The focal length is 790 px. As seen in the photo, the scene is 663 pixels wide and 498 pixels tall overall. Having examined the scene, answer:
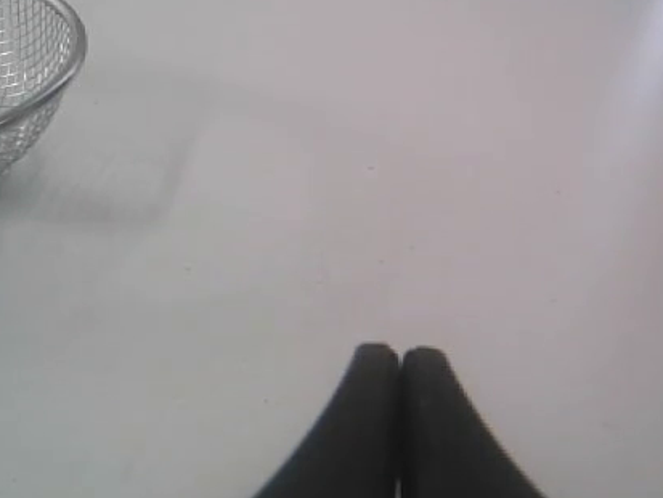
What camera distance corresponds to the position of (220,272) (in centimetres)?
36.4

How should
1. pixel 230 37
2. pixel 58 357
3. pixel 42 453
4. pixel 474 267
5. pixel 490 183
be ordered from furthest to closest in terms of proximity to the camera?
pixel 230 37, pixel 490 183, pixel 474 267, pixel 58 357, pixel 42 453

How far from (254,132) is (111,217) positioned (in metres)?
0.101

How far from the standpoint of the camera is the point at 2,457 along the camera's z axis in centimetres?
29.1

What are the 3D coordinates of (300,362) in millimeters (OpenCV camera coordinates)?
(-12, 45, 325)

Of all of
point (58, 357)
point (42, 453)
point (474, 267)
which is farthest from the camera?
point (474, 267)

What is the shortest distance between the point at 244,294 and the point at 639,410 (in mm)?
171

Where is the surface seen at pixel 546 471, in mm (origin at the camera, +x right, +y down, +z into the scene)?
(78, 80, 288)

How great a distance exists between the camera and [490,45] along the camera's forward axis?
552 mm

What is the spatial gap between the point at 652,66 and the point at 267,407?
0.386m

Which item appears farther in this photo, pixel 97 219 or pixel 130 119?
pixel 130 119

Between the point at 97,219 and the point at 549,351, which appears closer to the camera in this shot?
the point at 549,351

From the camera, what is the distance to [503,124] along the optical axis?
0.470 meters

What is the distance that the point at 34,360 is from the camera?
12.74 inches

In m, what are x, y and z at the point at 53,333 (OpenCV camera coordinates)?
(-0.111, 0.033, 0.335)

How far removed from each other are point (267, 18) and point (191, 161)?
0.186 m

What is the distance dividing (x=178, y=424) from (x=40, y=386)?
56mm

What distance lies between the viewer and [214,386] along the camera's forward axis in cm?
31.5

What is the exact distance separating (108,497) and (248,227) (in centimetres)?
14.8

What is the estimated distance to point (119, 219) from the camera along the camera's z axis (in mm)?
391

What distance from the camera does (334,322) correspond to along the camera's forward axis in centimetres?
34.2

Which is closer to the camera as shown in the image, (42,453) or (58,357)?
(42,453)

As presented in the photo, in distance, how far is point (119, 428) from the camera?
300 millimetres
